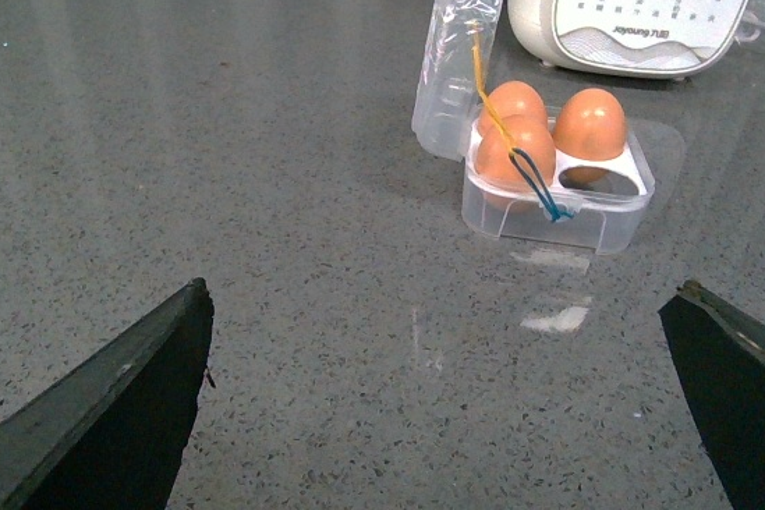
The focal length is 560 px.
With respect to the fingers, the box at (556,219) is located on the right.
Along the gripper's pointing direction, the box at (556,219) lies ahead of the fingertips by 16cm.
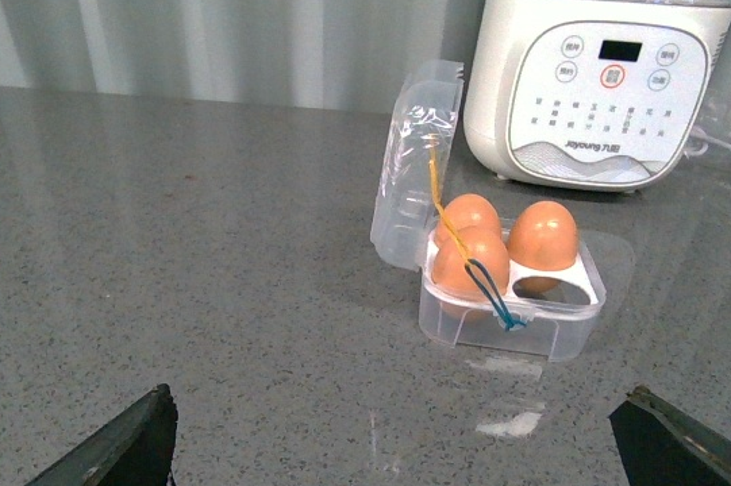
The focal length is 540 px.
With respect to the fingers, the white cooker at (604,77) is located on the right.
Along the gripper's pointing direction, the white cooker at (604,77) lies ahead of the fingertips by 39cm.
